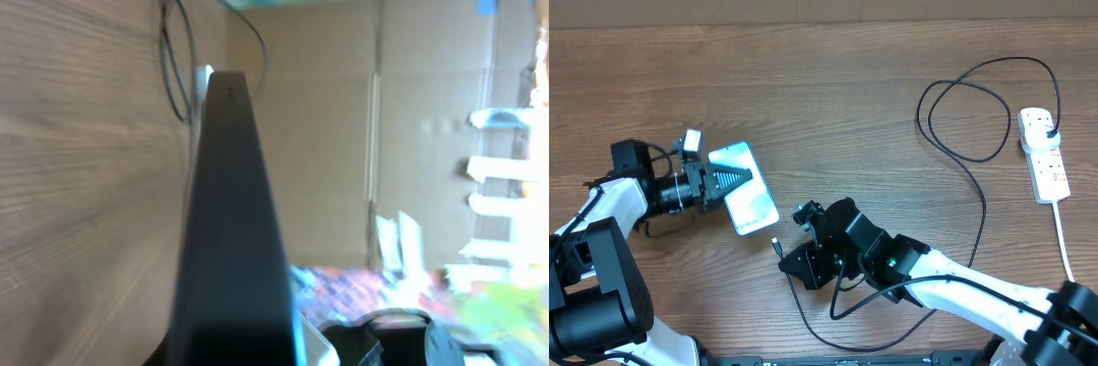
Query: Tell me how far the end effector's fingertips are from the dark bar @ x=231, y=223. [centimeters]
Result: Around 4.6 centimeters
